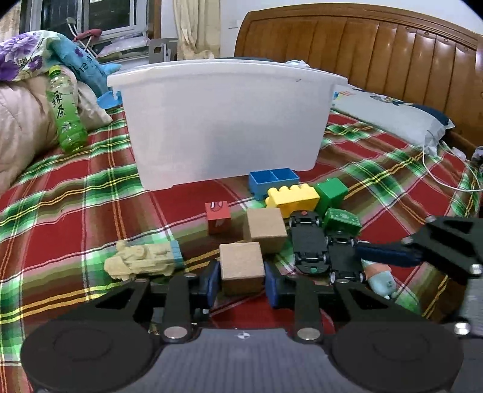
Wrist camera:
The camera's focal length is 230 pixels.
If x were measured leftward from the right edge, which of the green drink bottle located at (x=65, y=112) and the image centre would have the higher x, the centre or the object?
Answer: the object
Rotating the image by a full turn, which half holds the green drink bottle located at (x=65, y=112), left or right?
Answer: left
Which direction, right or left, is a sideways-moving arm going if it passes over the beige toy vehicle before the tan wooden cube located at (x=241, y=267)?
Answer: right
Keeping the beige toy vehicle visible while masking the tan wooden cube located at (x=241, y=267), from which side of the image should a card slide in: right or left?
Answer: right
